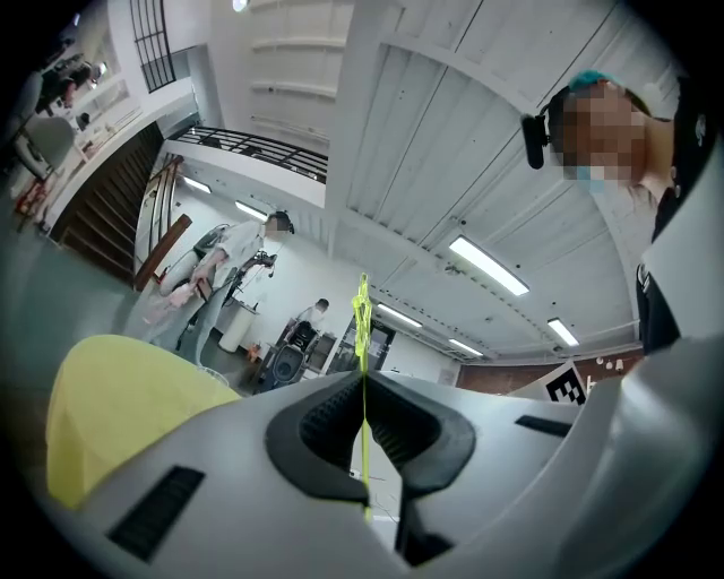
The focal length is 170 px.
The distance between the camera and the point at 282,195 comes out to 2.2m.
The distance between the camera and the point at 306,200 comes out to 2.1m.
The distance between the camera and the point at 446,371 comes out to 5.0m.
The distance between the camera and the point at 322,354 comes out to 2.6m.
